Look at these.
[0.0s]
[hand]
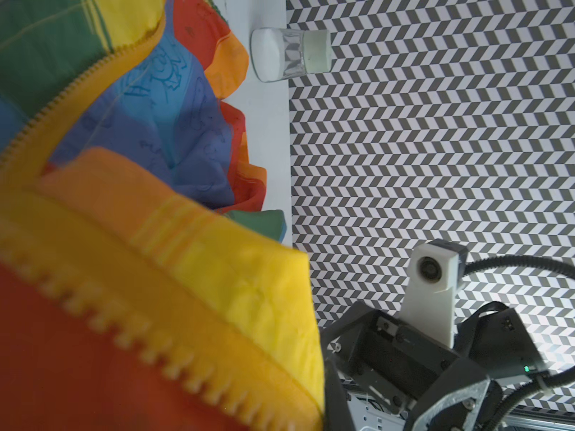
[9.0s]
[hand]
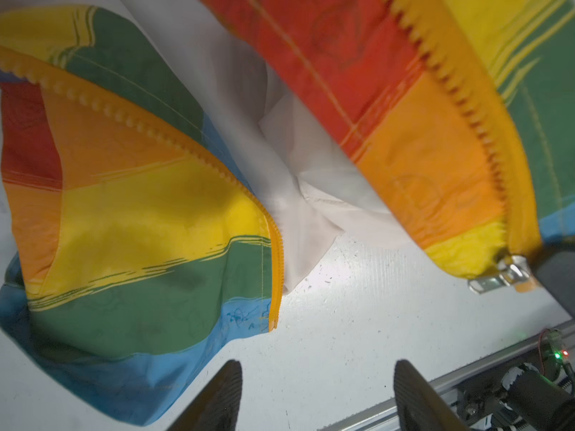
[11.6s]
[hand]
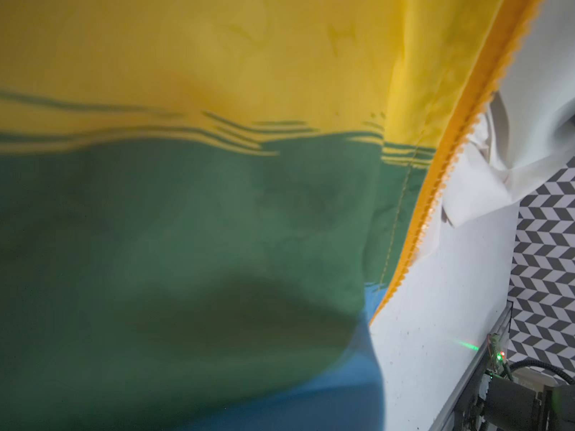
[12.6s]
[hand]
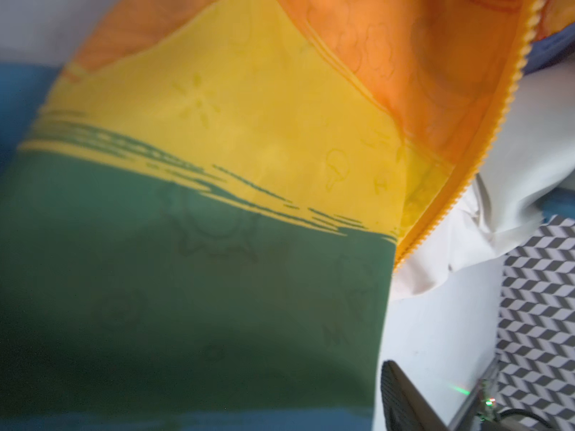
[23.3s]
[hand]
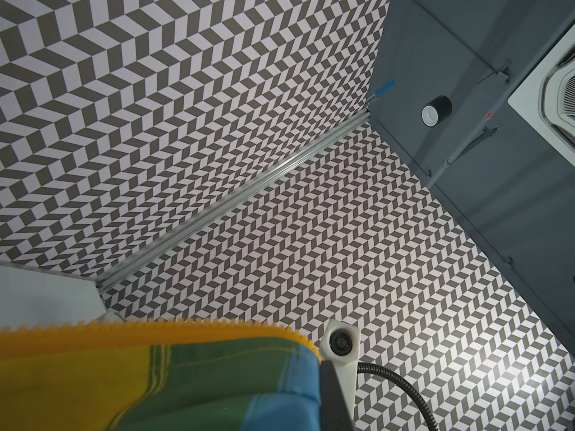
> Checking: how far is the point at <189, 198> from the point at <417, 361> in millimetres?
about 688 millimeters
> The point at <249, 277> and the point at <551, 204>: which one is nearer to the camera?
the point at <249, 277>
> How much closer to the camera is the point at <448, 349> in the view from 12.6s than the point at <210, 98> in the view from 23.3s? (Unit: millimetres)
210 millimeters
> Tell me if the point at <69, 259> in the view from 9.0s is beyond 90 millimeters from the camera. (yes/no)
yes
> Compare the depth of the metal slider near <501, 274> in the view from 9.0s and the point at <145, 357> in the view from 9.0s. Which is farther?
the point at <145, 357> in the view from 9.0s
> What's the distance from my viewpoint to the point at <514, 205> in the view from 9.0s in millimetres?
about 75 millimeters
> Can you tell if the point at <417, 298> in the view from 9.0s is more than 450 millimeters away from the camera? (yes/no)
no
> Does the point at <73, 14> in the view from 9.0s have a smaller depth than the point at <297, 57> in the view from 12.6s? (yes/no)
no
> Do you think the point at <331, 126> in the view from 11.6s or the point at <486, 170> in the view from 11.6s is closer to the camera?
the point at <331, 126> in the view from 11.6s
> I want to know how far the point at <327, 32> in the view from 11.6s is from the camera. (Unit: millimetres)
about 72 millimeters
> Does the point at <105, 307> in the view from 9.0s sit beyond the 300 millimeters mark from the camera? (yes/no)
no
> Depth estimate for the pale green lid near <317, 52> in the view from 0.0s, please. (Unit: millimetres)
about 356 millimeters
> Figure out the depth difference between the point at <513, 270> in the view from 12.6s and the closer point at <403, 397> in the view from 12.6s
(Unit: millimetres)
about 458 millimeters
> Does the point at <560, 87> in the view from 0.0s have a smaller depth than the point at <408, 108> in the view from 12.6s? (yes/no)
no
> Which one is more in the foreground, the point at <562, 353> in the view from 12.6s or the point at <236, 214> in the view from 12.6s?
the point at <236, 214> in the view from 12.6s
